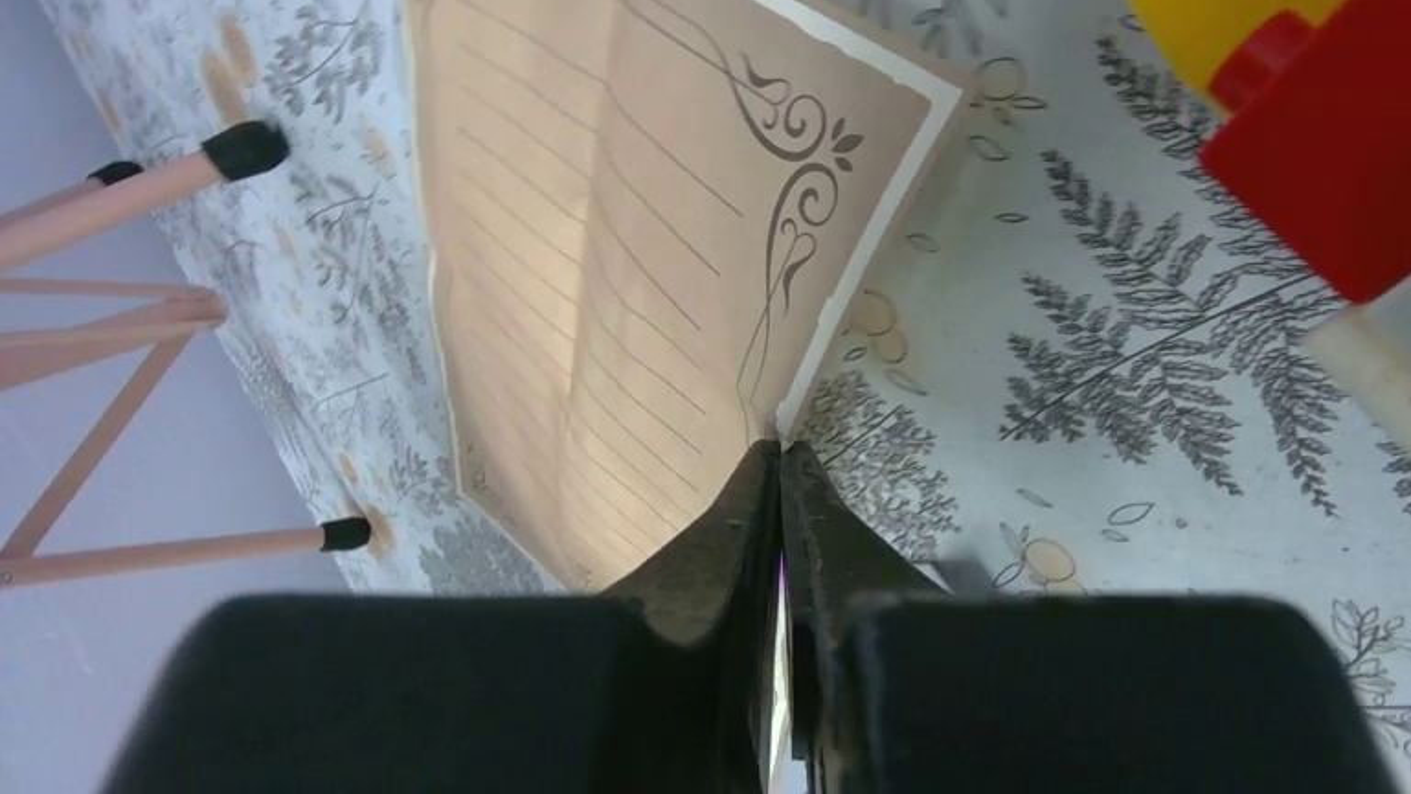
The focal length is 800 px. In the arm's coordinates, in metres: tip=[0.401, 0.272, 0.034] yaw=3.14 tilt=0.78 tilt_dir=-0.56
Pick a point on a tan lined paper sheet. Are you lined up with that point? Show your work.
Tan lined paper sheet: pixel (678, 142)
Spot straight below the gripper: (871, 397)
Error right in the image ≈ -0.048 m
Error up in the image ≈ 0.048 m
Image right, in the arm's axes = (cos(yaw), sin(yaw)) = (cos(3.14), sin(3.14)) = (-1.000, 0.002)
Image up, in the arm's axes = (-sin(yaw), cos(yaw)) = (-0.002, -1.000)
Move = error right × image right + error up × image up = -0.048 × (-1.000, 0.002) + 0.048 × (-0.002, -1.000) = (0.048, -0.048) m
Goal = tip + move = (0.401, 0.272) + (0.048, -0.048) = (0.449, 0.224) m
Distance to move = √(0.048² + (-0.048)²) = 0.068 m
Lined up (within 0.02 m)? 0.068 ≥ 0.02, so no
